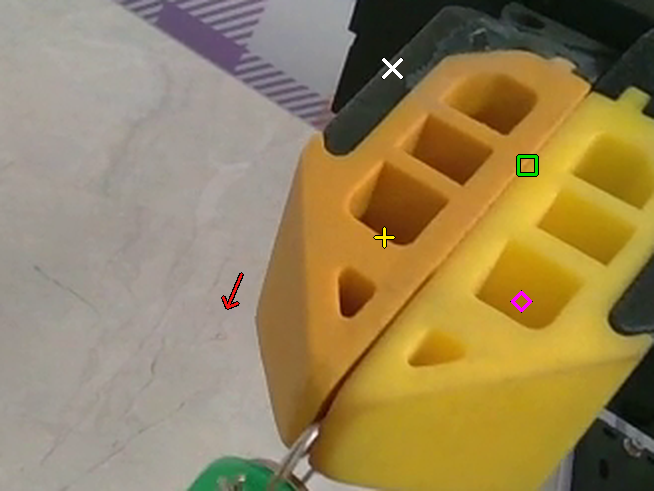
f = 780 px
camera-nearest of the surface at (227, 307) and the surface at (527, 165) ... the surface at (527, 165)
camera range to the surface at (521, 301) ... 0.10 metres
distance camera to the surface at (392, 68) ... 0.12 metres
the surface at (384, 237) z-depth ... 0.10 metres
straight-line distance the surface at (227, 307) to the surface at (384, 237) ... 0.37 metres
